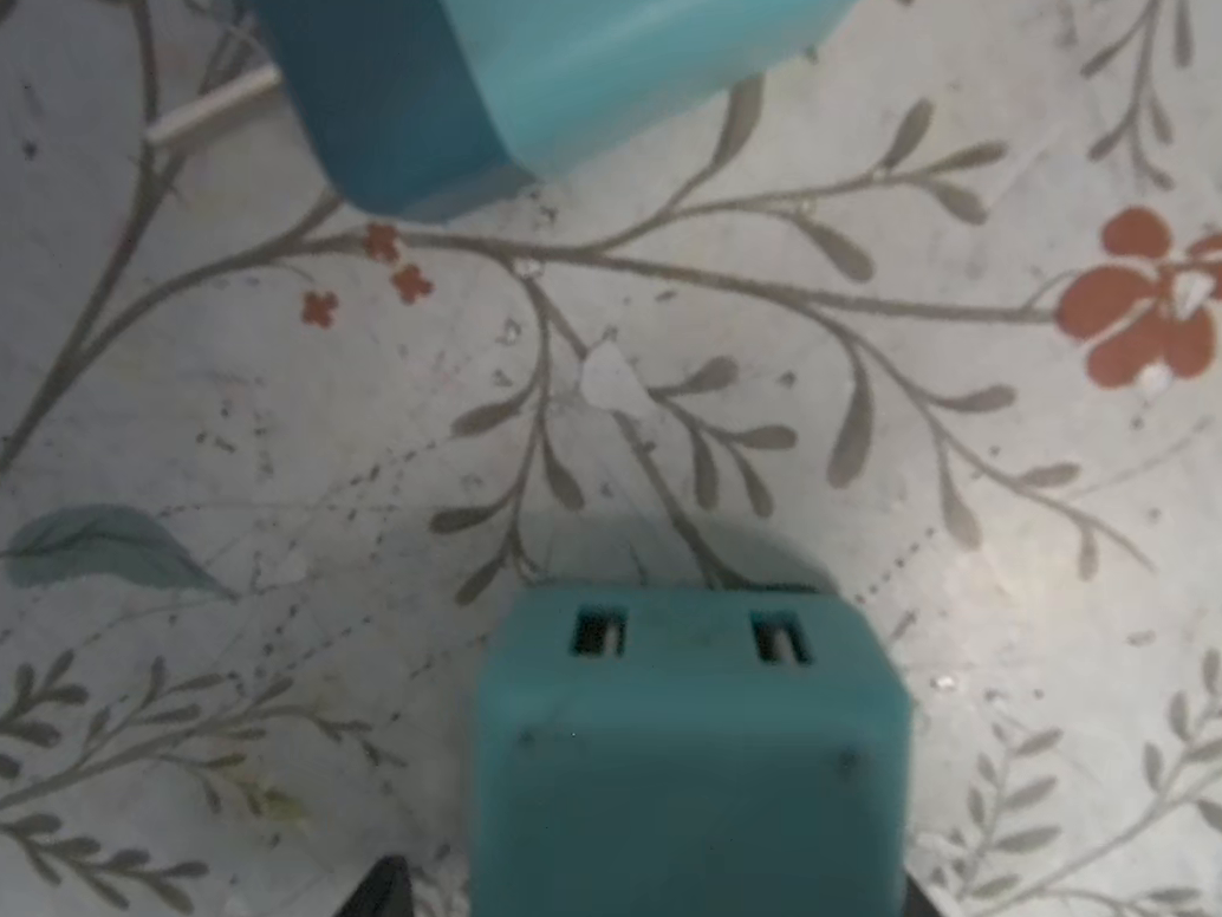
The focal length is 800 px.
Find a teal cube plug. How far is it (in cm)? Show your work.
Pixel: (687, 818)
Edge pixels: (470, 857), (906, 874)
Size in the image = sqrt((906 - 470)^2 + (874 - 857)^2) = 436 px
Physical size: about 3.9 cm
Distance = focal length * physical size / size in the image = 800 * 3.9 / 436 = 7.2 cm
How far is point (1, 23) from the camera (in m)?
0.083
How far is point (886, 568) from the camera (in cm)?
9.1
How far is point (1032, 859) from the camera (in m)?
0.098
